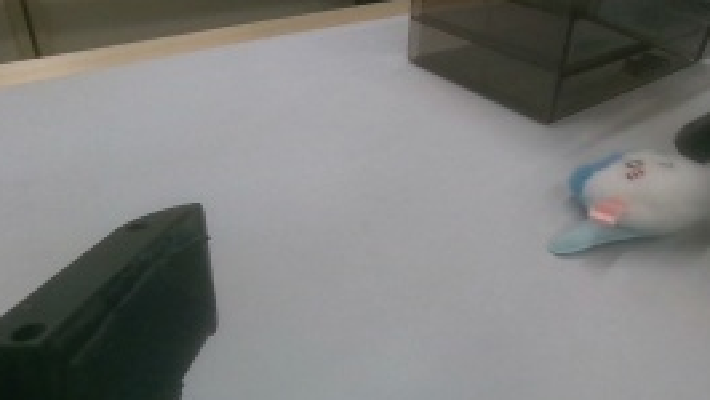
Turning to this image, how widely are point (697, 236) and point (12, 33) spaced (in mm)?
1505

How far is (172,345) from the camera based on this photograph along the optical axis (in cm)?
8.4

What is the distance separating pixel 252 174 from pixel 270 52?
0.17 meters

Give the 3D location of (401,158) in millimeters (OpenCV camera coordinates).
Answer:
(26, -22, 313)

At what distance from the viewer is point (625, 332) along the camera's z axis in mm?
209

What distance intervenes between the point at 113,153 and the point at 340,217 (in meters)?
0.13

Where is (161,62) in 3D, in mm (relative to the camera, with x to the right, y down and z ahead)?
(-129, -93, 407)

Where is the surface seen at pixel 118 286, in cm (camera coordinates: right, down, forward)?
(-2.8, 1.0, 7.4)

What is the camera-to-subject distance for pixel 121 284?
74 mm

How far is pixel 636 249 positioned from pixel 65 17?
4.888 ft

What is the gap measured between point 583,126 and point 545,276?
6.22 inches

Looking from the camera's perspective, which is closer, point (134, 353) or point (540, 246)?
point (134, 353)

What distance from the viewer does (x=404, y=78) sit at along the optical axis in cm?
40.3

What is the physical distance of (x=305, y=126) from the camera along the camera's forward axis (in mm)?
339

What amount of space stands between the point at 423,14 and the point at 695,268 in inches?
9.88

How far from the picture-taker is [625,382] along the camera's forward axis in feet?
0.62

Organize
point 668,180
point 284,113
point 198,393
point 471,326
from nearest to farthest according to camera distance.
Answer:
point 198,393, point 471,326, point 668,180, point 284,113

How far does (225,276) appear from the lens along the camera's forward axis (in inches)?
9.13

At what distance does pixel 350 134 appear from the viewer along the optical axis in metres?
0.33

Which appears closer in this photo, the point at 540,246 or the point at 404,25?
the point at 540,246

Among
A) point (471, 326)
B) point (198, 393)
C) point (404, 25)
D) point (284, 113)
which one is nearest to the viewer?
point (198, 393)

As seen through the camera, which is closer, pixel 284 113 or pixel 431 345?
pixel 431 345

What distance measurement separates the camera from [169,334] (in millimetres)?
83
